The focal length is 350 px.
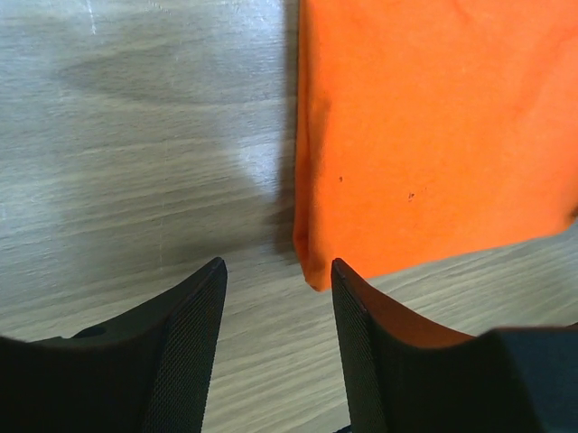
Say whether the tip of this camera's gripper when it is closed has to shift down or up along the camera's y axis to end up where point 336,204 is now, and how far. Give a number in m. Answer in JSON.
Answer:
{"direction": "up", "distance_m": 0.026}

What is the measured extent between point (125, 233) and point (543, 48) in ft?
0.72

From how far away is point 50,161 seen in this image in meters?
0.12

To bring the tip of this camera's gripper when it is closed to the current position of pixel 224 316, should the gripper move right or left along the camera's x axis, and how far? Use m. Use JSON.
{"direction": "left", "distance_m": 0.027}

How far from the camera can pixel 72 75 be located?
0.383 ft

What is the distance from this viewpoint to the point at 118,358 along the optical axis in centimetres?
5.7

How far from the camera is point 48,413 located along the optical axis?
0.05 meters

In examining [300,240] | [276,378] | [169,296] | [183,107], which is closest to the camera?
[169,296]

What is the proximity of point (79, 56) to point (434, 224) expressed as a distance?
0.571 feet

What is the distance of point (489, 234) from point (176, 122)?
0.618 feet

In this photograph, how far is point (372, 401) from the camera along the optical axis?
7.2cm

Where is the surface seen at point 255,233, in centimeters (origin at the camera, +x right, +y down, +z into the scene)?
(-1.7, 0.6, 16.7)

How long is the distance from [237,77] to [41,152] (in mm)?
75

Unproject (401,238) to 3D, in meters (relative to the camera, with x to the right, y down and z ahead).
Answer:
(0.057, 0.009, 0.182)

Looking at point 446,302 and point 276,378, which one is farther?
point 446,302

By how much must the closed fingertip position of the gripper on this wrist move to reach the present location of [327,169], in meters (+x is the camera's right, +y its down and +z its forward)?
(0.022, -0.041, 0.001)

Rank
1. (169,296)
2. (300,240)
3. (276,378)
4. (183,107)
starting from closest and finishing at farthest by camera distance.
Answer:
(169,296) → (183,107) → (300,240) → (276,378)

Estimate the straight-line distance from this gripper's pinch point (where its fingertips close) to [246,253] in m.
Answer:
0.03

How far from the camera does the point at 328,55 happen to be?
13.5 cm

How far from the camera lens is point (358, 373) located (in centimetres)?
8.7

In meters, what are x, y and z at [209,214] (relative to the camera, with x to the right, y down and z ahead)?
(-0.036, -0.003, 0.155)

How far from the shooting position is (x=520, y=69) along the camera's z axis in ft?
0.58

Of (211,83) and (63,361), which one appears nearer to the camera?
(63,361)

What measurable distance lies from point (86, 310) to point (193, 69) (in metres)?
0.11

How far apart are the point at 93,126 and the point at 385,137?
118 millimetres

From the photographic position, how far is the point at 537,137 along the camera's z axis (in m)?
0.20

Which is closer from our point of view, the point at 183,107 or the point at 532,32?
the point at 183,107
